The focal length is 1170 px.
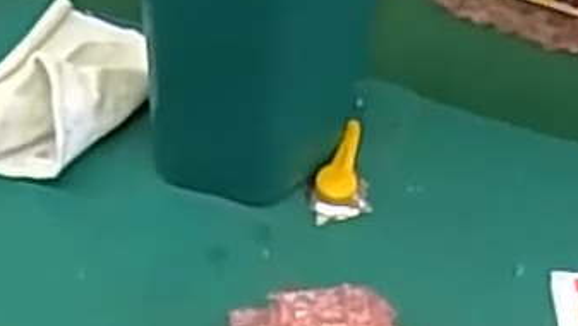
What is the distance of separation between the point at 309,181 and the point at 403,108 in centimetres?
5.5

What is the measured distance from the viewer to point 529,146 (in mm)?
487

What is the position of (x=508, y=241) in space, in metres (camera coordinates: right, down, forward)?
(0.085, 0.030, 0.461)

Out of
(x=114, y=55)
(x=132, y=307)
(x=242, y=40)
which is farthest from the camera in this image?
(x=114, y=55)

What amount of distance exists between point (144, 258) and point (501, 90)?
19.3 cm

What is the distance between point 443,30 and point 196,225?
6.47 inches

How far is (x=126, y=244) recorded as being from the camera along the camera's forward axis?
1.488 ft

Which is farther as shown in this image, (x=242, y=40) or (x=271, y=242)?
(x=271, y=242)

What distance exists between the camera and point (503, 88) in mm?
543

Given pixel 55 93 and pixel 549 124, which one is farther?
pixel 549 124

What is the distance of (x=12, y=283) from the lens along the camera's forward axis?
44.1cm

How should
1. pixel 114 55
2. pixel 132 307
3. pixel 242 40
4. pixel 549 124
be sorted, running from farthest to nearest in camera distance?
pixel 549 124
pixel 114 55
pixel 132 307
pixel 242 40

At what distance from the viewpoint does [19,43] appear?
1.632 ft

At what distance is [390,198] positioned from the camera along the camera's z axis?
1.544 ft

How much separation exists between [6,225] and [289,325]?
0.394ft

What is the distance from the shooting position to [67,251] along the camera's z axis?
451mm

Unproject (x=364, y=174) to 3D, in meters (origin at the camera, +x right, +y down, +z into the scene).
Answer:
(0.030, 0.004, 0.475)

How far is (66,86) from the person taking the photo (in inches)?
17.87

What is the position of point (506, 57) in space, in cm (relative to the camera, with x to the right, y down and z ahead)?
(10.1, -4.9, 54.4)

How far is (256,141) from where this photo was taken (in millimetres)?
437

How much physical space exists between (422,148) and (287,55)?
0.099 meters

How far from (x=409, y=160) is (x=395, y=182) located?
0.041 ft

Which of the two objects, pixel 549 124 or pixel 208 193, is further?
pixel 549 124
